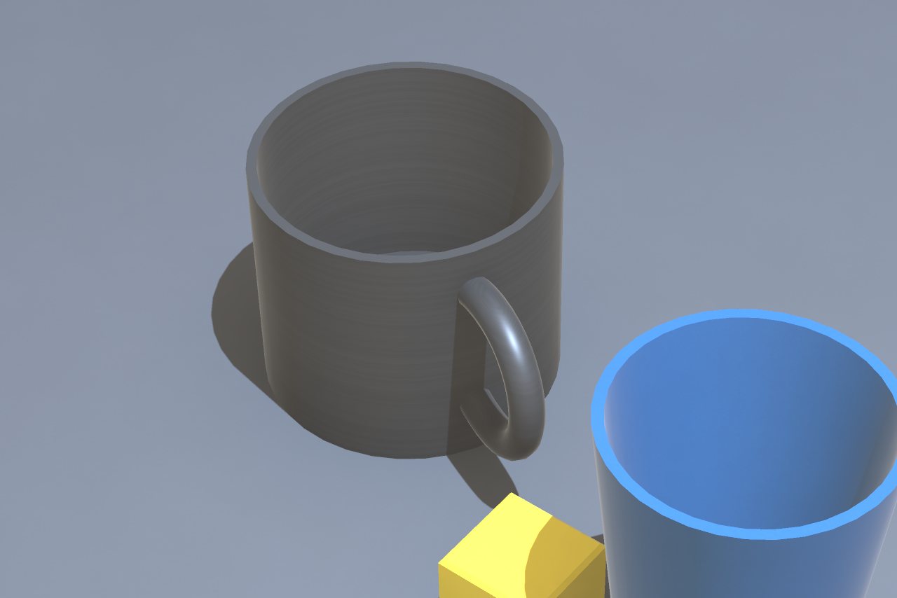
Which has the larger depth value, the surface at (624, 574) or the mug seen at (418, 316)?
the mug seen at (418, 316)
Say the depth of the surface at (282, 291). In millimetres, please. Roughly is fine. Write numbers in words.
six hundred forty-three millimetres
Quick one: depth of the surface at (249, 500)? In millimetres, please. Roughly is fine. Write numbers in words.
six hundred fifty-four millimetres
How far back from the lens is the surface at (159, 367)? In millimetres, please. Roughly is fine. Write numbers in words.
six hundred ninety-four millimetres
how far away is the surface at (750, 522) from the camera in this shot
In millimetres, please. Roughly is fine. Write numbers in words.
five hundred eighty-seven millimetres
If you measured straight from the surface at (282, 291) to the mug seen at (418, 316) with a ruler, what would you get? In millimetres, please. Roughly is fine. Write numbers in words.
forty-two millimetres
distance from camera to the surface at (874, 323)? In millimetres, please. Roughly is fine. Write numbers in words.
seven hundred three millimetres
